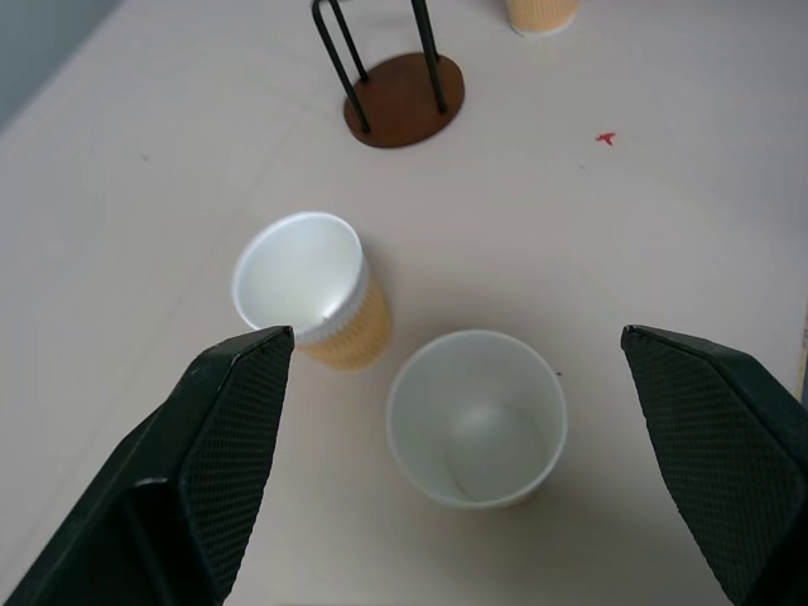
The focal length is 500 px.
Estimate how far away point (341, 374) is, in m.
0.319
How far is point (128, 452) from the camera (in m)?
0.061
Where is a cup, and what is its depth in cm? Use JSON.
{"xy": [475, 404], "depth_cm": 28.2}
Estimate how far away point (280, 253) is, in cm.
28.1
